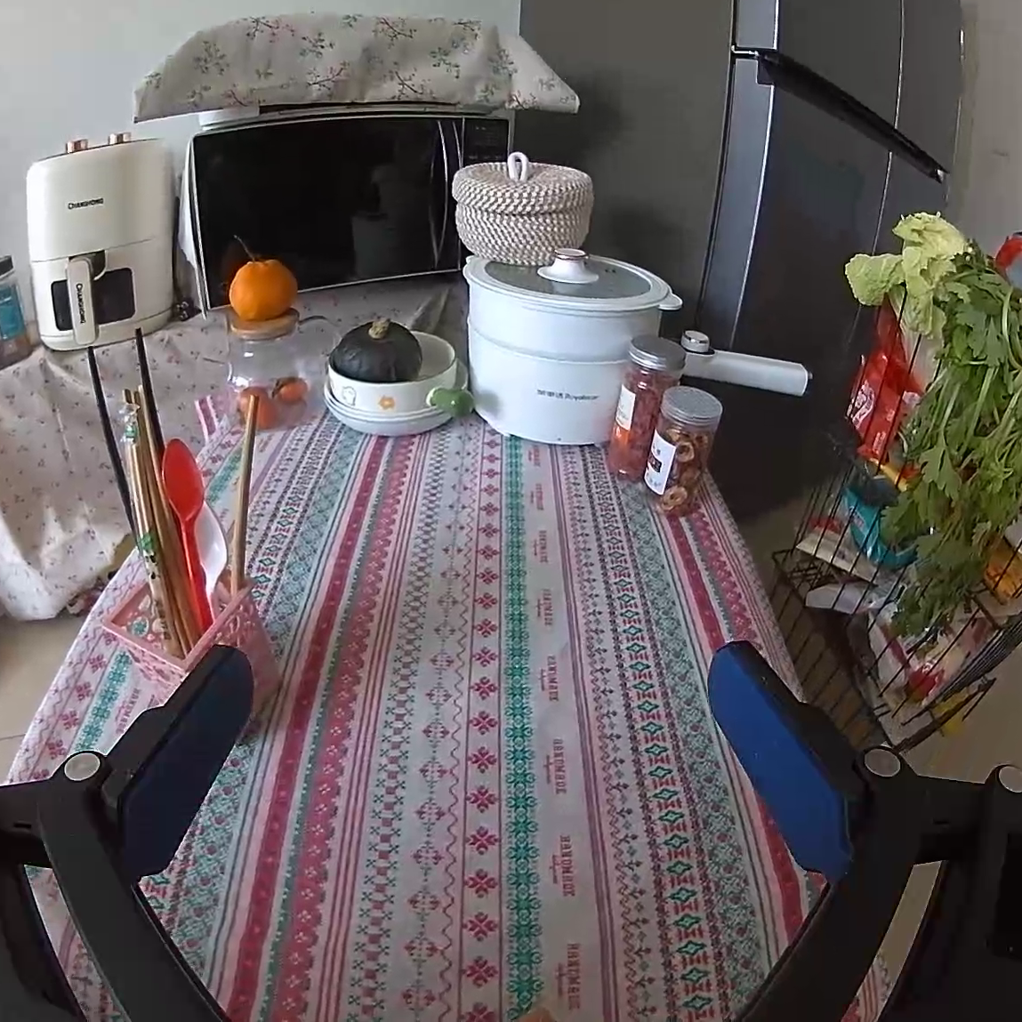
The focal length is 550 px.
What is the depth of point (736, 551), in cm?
49.0
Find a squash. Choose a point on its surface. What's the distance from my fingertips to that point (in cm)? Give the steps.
Where the fingertips would meet: at (487, 642), depth ≈ 12.9 cm
Squash: at (373, 353), depth ≈ 58.2 cm
Ahead = object depth - fingertip depth = 58.2 - 12.9 = 45.3 cm
Right of the fingertips ≈ -12.2 cm
Down from the fingertips ≈ -18.8 cm
Total distance = √(ahead² + right² + down²) = √(45.3² + (-12.2)² + (-18.8)²) = 50.5 cm
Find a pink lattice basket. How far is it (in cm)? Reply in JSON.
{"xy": [131, 622], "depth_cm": 28.4}
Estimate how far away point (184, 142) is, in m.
0.645
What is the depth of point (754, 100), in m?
0.491
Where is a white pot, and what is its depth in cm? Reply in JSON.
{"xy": [551, 333], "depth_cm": 52.1}
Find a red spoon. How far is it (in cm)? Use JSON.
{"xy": [185, 494], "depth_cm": 27.7}
